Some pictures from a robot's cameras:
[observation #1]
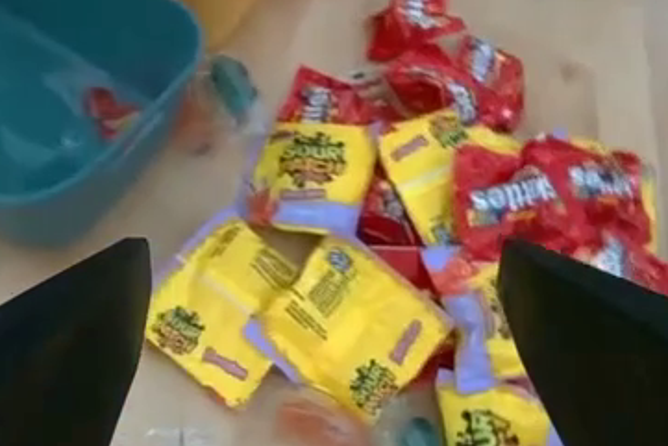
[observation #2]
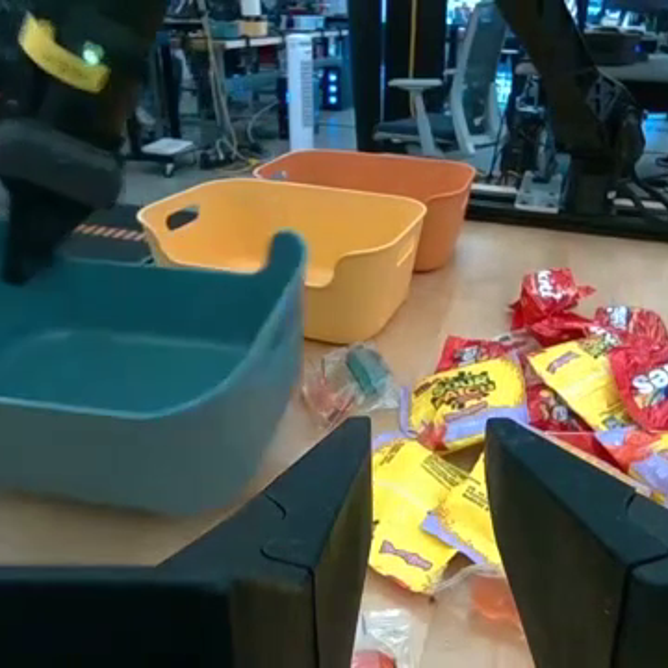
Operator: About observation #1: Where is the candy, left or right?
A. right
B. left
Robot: B
